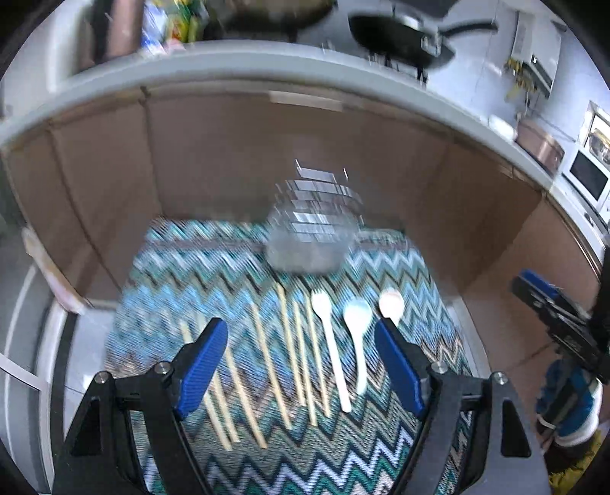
Q1. Checking: how far is the zigzag-patterned cloth seen at <214, 274> from my camera right now in centimetres? No need to be exact. Spell it out.
A1. Thirty-seven centimetres.

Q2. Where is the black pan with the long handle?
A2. On the counter, over a burner

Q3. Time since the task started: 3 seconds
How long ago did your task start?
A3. 3 seconds ago

Q4. depth check: the point at <169, 375> beyond the point at <319, 160>? Return a boolean.
A4. False

Q5. Looking at this photo, what's the depth of the point at <336, 232> in centimetres? No need to be exact. Spell it out.
A5. Thirty-six centimetres.

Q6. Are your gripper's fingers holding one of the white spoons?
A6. No, your gripper's fingers are open and not holding a spoon.

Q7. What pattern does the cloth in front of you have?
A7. Zigzag

Q8. distance camera the point at <346, 251>
(in centimetres) No need to be exact. Spell it out.
A8. Thirty-eight centimetres.

